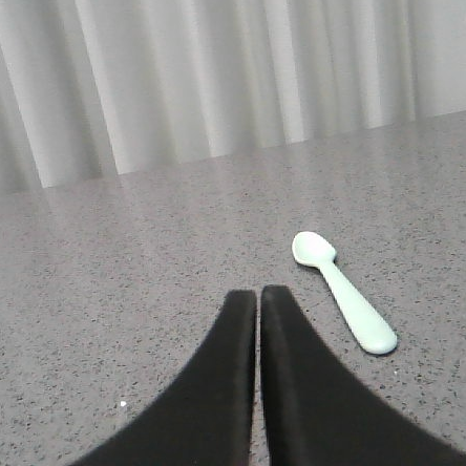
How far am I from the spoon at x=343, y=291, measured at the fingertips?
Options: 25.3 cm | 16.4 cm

25.3 cm

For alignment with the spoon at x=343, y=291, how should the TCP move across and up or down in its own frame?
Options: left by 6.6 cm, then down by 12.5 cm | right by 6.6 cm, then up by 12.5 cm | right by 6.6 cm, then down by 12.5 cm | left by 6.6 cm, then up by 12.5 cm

right by 6.6 cm, then down by 12.5 cm

